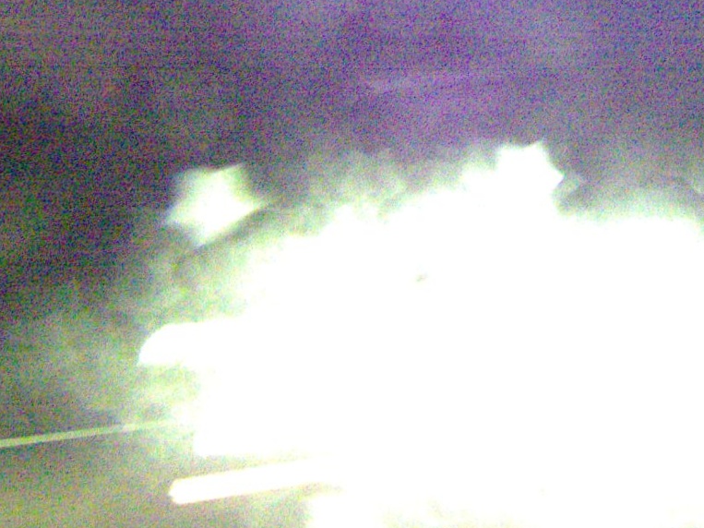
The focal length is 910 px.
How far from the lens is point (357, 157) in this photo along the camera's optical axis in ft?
30.1

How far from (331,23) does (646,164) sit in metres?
4.76

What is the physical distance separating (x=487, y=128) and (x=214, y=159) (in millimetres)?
3600

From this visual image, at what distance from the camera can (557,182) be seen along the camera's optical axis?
448 inches

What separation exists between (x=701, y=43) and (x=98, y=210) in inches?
309

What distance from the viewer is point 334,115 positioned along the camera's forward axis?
10.4 metres

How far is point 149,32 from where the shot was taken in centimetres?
911

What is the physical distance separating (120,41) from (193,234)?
6.65ft

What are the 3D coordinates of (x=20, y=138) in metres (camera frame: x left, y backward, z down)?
(2.95, -8.64, -1.12)

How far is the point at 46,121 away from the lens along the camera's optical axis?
9455mm

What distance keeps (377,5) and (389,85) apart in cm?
112

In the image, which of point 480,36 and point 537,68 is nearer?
point 480,36

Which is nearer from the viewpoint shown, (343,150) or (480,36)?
(343,150)

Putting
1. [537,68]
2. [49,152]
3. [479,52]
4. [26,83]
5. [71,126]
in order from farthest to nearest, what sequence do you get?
[537,68], [479,52], [71,126], [49,152], [26,83]

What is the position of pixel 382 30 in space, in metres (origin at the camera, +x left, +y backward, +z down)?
(-0.36, -10.35, -2.60)

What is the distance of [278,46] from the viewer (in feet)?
30.5

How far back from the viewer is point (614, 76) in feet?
40.9

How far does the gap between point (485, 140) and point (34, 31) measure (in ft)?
16.8

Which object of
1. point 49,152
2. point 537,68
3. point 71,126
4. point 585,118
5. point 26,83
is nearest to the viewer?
point 26,83

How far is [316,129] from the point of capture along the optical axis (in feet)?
32.9

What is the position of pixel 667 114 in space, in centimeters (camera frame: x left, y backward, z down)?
(-424, -1169, -192)

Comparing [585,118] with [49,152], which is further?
[585,118]

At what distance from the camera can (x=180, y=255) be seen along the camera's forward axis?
9515mm
